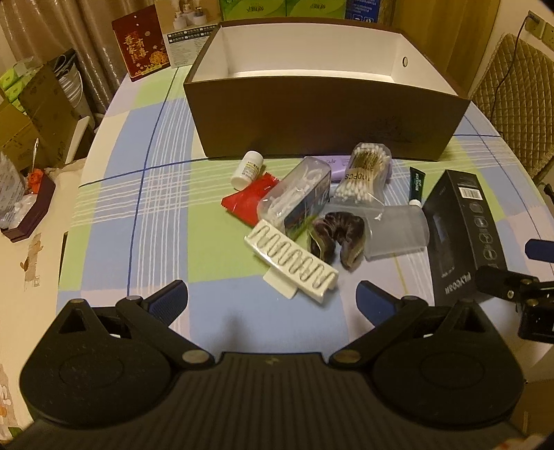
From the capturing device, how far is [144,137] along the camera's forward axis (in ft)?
1.211

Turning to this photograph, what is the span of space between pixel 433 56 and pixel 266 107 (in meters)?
0.832

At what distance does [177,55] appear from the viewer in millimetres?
463

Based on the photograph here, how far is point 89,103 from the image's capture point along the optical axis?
1.206 m

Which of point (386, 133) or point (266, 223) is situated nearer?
point (266, 223)

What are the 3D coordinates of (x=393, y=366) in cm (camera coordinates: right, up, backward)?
(3.1, -3.7, -5.2)

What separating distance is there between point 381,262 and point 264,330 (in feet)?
0.451

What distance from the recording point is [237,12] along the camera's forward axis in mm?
400

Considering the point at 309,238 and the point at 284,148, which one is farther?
the point at 284,148

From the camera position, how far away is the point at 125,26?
350mm

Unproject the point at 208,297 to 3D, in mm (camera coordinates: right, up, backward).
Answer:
(-62, -76, -241)

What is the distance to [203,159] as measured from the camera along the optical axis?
0.338m

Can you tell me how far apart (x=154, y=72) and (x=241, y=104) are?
1.312ft

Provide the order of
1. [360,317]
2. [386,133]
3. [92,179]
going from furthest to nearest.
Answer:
[92,179], [386,133], [360,317]

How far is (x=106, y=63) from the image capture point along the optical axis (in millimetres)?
1079

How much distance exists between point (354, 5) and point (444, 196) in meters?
0.498

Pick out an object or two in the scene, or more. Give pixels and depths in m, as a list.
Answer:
- brown box (322, 114): 0.269 m
- checked cloth (145, 215): 0.295 m
- white hair clip (293, 265): 0.211 m
- purple pack (338, 170): 0.300 m
- bag (365, 175): 0.258 m

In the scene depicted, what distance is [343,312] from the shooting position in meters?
0.227
